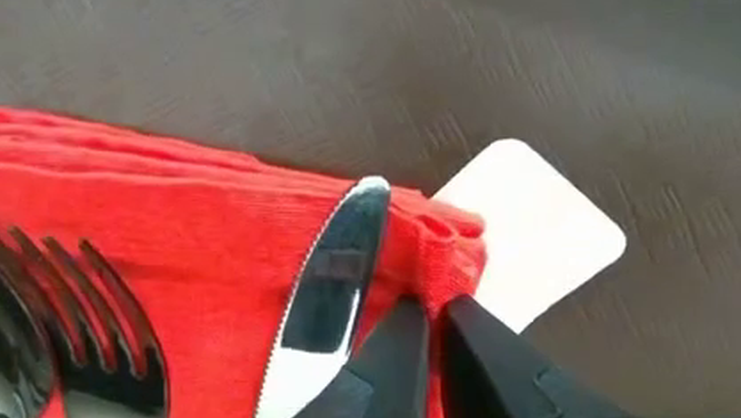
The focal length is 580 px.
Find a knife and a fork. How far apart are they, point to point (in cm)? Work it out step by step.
Knife: pixel (317, 331), depth ~ 11.3 cm
Fork: pixel (111, 376), depth ~ 11.8 cm
Difference across the image ~ 4.4 cm
Depth difference = 11.8 - 11.3 = 0.5 cm
Distance = sqrt(difference across the image**2 + depth difference**2) = sqrt(4.4**2 + 0.5**2) = 4.4 cm
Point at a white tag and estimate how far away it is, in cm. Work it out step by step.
Pixel: (553, 239)
Opposite edges: (457, 173), (573, 289)
Span in pixels = sqrt((573 - 457)**2 + (289 - 173)**2) = 164 px
Actual span ~ 3.5 cm
Depth = focal length * actual span / span in pixels = 580 * 3.5 / 164 = 12.4 cm
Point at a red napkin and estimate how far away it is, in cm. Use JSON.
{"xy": [198, 216], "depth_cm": 11.3}
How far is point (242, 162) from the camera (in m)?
0.118
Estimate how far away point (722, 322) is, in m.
0.123
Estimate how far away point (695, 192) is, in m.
0.118
